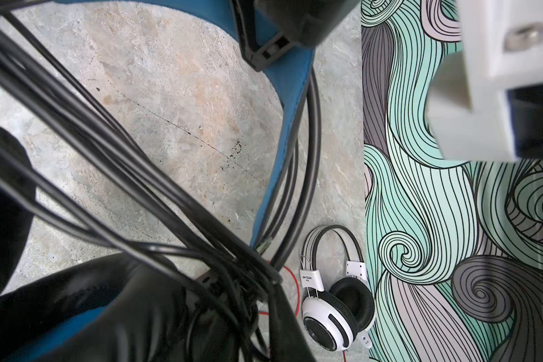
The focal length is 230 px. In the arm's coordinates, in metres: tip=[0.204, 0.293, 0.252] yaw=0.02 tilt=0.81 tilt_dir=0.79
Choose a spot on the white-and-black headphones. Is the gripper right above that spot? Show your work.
White-and-black headphones: at (331, 303)
Spot straight below the gripper: (135, 218)
Error right in the image ≈ 0.310 m
Error up in the image ≈ -0.163 m
Image right, in the arm's axes = (cos(yaw), sin(yaw)) = (cos(0.02), sin(0.02)) = (1.000, 0.020)
Image up, in the arm's axes = (-sin(yaw), cos(yaw)) = (-0.020, 1.000)
Move = error right * image right + error up * image up = 0.310 * (1.000, 0.020) + (-0.163) * (-0.020, 1.000) = (0.313, -0.157) m
Goal = tip + move = (0.204, 0.293) + (0.313, -0.157) = (0.517, 0.136) m
Distance to move = sqrt(0.313^2 + (-0.157)^2) = 0.350 m
Lined up (within 0.02 m)? 0.350 >= 0.02, so no
